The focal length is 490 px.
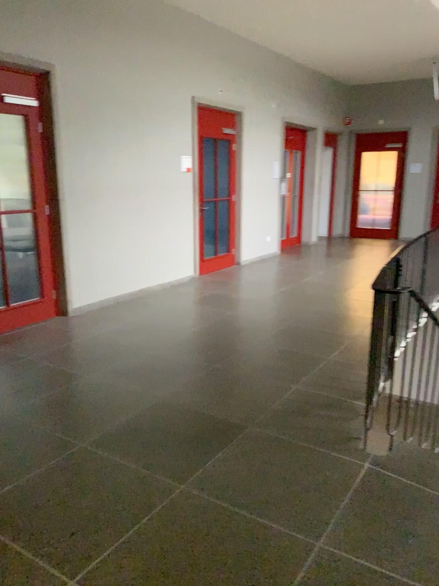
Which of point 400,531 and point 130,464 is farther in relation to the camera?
point 130,464

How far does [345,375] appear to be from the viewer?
11.9ft

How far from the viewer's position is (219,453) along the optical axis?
8.56ft

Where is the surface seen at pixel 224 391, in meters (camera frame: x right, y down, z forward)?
(0.04, 0.73, 3.37)

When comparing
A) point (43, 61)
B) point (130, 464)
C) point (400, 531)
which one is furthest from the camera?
point (43, 61)

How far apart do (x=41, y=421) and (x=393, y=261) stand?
2.41 meters

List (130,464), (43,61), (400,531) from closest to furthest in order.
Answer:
(400,531) < (130,464) < (43,61)

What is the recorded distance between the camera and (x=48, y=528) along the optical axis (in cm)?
203

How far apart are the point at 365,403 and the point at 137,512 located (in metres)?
1.42

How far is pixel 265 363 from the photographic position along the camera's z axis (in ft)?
12.7

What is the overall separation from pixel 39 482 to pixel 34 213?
119 inches

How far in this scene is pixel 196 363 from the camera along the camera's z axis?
385 centimetres

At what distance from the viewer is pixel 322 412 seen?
308 centimetres

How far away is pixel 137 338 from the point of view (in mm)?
4410

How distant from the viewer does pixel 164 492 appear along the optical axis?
2273 millimetres

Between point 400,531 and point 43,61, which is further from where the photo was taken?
point 43,61

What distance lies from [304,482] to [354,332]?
8.27 feet

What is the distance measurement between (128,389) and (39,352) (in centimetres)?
111

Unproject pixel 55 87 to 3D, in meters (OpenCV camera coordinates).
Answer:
(-1.58, -1.93, 4.70)

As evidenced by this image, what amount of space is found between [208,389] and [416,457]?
1.41 metres

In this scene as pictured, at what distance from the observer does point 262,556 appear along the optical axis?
1902 mm

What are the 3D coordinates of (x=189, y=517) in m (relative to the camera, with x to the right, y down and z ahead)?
(-0.12, 1.00, 2.11)

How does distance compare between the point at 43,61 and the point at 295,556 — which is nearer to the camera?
the point at 295,556
